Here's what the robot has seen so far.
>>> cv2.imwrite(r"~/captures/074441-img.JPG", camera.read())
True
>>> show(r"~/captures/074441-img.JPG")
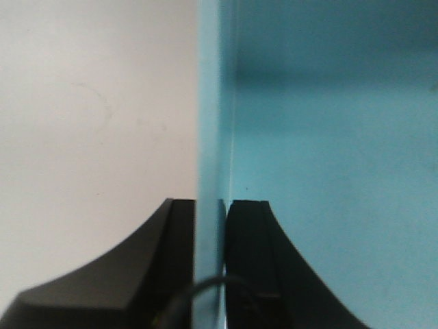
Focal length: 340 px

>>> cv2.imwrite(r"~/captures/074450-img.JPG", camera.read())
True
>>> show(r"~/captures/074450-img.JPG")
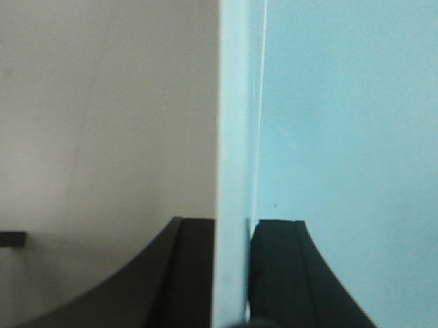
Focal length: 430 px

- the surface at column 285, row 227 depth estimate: 112mm.
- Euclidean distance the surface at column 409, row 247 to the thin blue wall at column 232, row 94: 150mm.
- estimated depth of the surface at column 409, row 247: 200mm.
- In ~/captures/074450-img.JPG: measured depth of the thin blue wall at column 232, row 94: 88mm.
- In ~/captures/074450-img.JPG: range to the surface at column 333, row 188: 214mm.
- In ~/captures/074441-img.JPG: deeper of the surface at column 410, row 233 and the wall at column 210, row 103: The surface at column 410, row 233.
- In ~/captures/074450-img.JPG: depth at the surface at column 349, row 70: 198mm.
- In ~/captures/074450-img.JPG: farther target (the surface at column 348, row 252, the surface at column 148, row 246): The surface at column 348, row 252.
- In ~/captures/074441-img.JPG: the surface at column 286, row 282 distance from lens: 72mm.
